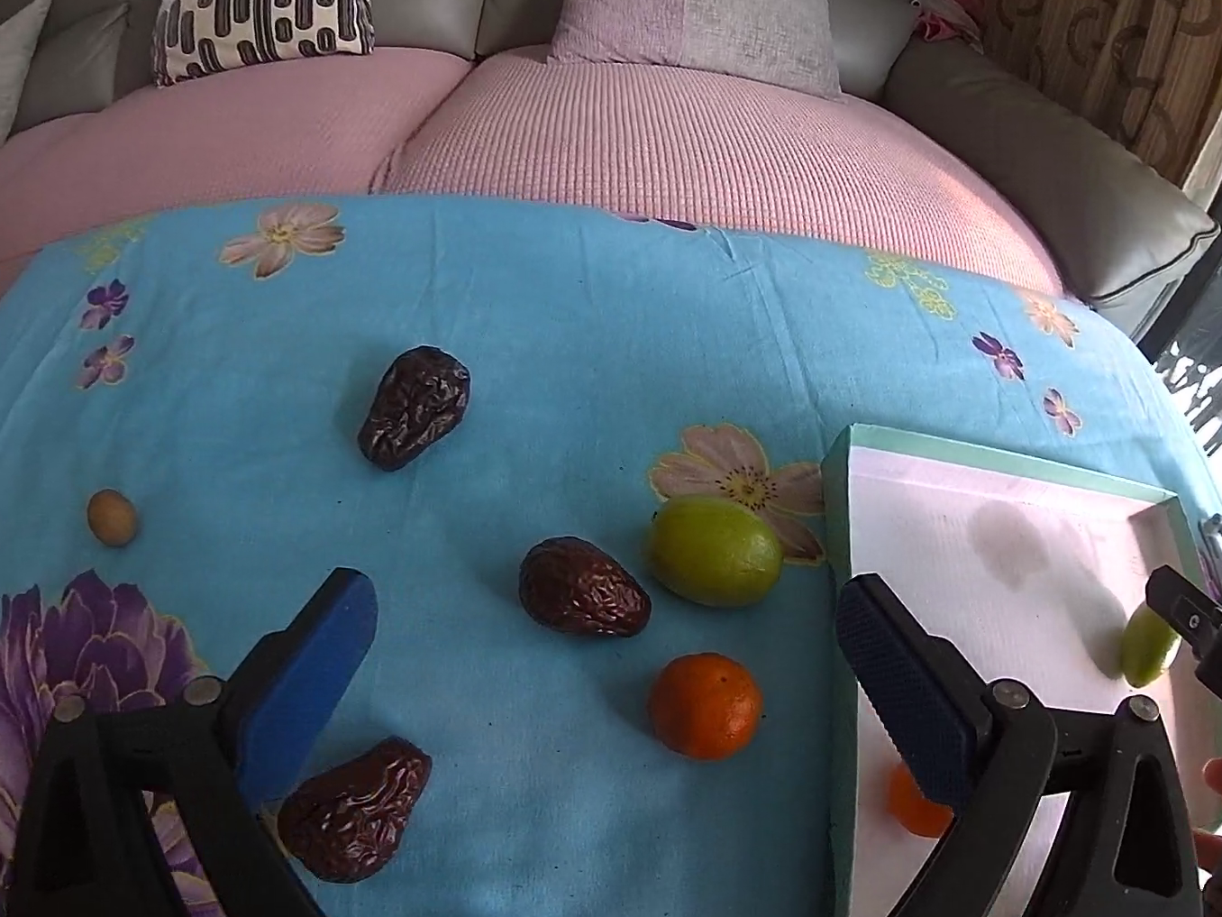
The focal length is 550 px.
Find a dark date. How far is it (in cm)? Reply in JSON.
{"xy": [424, 391], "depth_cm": 21.4}
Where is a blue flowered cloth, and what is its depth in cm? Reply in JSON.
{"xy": [198, 363], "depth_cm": 23.3}
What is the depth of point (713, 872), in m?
0.129
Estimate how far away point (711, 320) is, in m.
0.298
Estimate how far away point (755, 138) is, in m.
0.475
